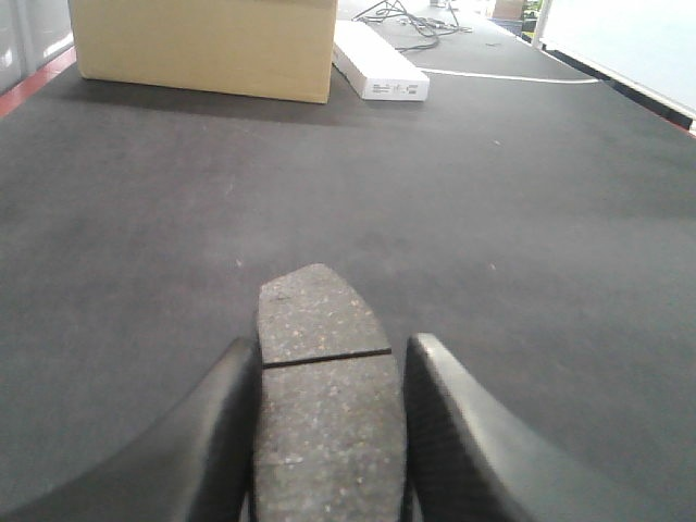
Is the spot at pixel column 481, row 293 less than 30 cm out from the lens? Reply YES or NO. NO
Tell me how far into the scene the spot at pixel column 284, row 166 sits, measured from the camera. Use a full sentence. The distance between the lens and the spot at pixel column 284, row 166 is 75.4 cm.
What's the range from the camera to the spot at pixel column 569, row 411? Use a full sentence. The distance from the camera to the spot at pixel column 569, row 411 is 42.2 cm.
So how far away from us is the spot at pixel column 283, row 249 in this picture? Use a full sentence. The distance between the lens and the spot at pixel column 283, row 249 is 57.3 cm.
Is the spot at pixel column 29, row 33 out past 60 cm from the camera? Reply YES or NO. YES
